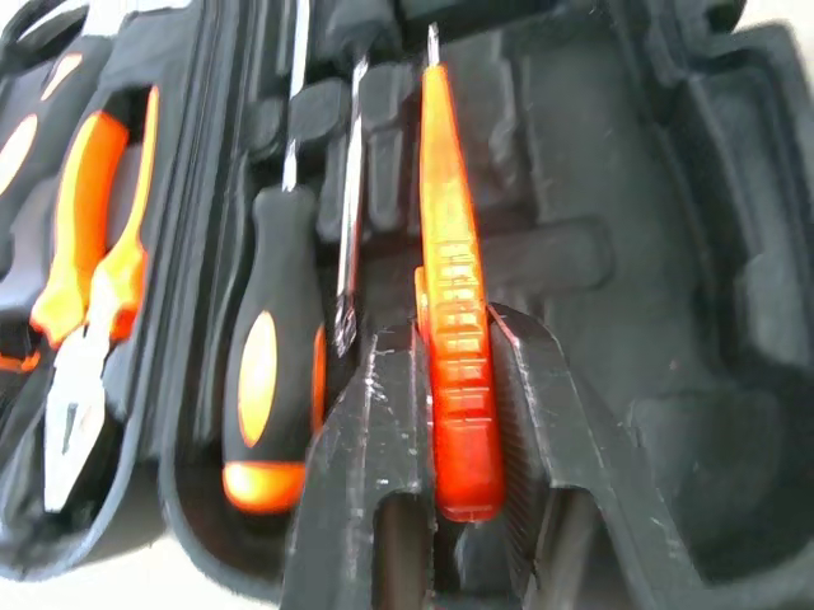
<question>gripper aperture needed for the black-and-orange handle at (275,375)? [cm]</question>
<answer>2.3 centimetres</answer>
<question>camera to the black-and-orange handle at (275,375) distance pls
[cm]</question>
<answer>11.9 centimetres</answer>
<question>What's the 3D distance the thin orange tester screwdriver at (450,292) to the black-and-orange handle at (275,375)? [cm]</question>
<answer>5.2 centimetres</answer>
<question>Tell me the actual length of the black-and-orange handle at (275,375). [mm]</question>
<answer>82 millimetres</answer>
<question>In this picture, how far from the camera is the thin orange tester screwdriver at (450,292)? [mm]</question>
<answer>91 millimetres</answer>
